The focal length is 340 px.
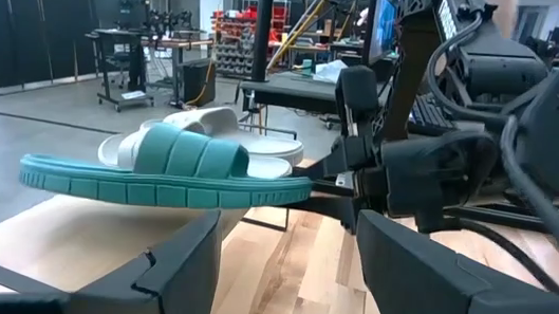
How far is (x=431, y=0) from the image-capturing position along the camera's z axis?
1.340 feet

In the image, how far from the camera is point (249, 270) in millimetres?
499

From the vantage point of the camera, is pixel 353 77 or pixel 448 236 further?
pixel 448 236

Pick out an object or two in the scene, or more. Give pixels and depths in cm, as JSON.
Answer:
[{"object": "teal slide", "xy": [167, 171], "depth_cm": 26.9}]

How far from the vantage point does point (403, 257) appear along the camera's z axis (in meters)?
0.080

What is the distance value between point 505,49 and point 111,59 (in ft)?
14.158

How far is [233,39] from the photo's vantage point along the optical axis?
398.6 cm

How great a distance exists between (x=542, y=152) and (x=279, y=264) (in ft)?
1.283

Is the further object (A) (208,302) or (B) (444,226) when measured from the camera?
(B) (444,226)

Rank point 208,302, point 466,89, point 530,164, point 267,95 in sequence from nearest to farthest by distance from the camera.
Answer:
point 208,302
point 530,164
point 466,89
point 267,95

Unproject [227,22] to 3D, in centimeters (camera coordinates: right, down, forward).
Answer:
(-61.3, -157.3, 400.7)

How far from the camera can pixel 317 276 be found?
0.500 metres

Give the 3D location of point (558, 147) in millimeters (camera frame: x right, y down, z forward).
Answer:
(152, -5, 195)

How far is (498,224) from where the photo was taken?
67.4 centimetres

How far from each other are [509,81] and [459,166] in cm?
9.1

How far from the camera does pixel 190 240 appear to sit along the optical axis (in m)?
0.080

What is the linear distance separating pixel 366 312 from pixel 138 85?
4.056 m

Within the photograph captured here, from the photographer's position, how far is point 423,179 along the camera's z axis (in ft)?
0.768
